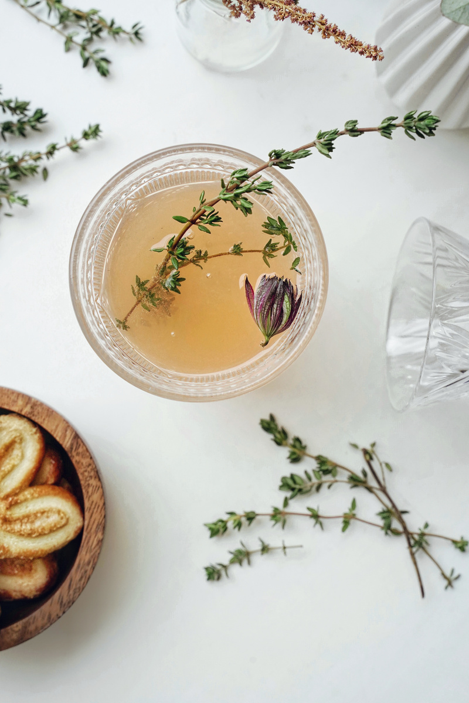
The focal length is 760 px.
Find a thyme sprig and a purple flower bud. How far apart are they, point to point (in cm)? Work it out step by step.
Thyme sprig: pixel (257, 186), depth ≈ 23.7 cm
Purple flower bud: pixel (272, 305), depth ≈ 26.1 cm
Difference across the image ≈ 3.7 cm
Depth difference = 26.1 − 23.7 = 2.4 cm
Straight-line distance = √(difference across the image² + depth difference²) = √(3.7² + 2.4²) = 4.4 cm
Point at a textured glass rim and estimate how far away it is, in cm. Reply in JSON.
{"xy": [213, 377], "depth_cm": 28.4}
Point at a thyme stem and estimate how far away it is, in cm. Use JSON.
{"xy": [398, 518], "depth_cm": 30.5}
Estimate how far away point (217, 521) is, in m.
0.304
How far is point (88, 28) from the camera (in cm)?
30.8
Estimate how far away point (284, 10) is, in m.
0.256
